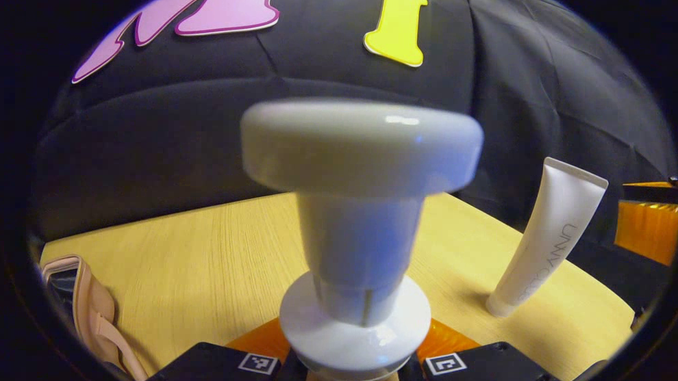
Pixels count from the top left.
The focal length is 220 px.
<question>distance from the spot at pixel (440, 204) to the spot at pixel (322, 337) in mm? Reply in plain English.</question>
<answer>From the spot at pixel (440, 204) to the spot at pixel (322, 337) it is 398 mm.</answer>
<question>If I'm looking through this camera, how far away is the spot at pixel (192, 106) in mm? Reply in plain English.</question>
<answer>The spot at pixel (192, 106) has a depth from the camera of 239 mm.</answer>
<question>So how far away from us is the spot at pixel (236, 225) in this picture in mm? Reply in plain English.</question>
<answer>The range from the camera to the spot at pixel (236, 225) is 310 mm.</answer>
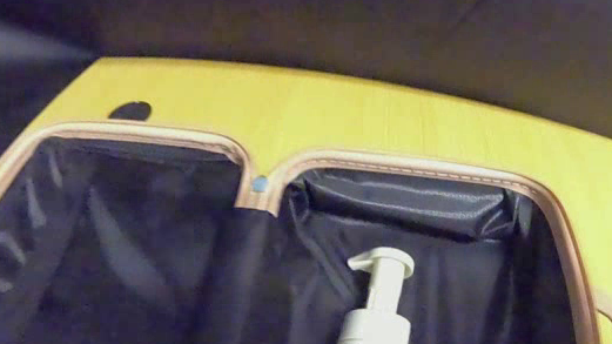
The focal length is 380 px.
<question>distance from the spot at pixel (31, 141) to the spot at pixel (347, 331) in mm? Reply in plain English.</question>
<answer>From the spot at pixel (31, 141) to the spot at pixel (347, 331) it is 326 mm.</answer>
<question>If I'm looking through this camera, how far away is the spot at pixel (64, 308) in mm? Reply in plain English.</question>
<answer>The spot at pixel (64, 308) has a depth from the camera of 203 mm.</answer>
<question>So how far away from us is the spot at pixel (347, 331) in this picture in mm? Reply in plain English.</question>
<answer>The range from the camera to the spot at pixel (347, 331) is 218 mm.</answer>
